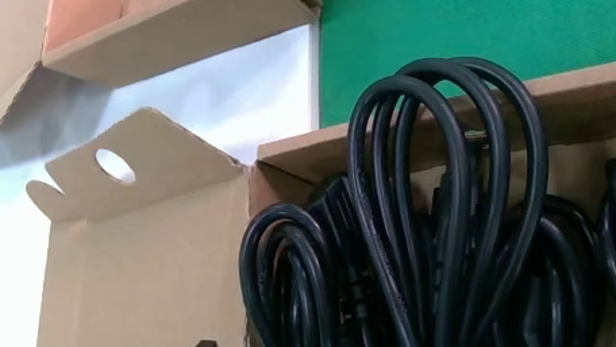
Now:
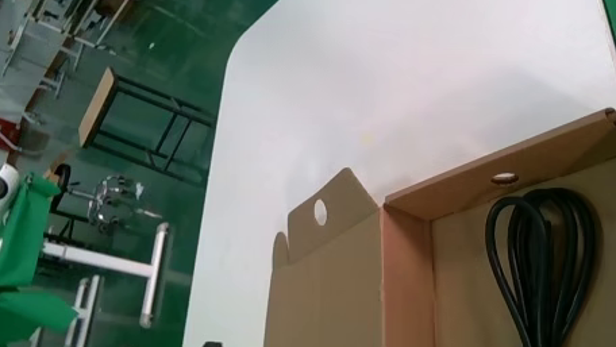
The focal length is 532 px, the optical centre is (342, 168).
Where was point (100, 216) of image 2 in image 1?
out of view
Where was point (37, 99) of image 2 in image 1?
out of view
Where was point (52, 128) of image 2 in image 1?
out of view
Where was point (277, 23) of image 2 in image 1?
out of view
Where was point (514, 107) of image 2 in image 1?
out of view
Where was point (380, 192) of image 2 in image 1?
out of view
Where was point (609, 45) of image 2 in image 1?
out of view
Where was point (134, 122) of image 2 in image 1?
out of view
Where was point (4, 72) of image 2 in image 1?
out of view
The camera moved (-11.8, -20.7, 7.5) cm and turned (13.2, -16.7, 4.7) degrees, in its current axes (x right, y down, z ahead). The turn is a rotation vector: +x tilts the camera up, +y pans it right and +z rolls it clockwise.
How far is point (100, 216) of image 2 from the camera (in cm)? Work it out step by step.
Same point in image 1: out of view, so can't triangulate
Estimated depth ≈ 339.3 cm
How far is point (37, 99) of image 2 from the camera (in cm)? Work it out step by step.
Same point in image 1: out of view, so can't triangulate
Estimated depth ≈ 535.3 cm
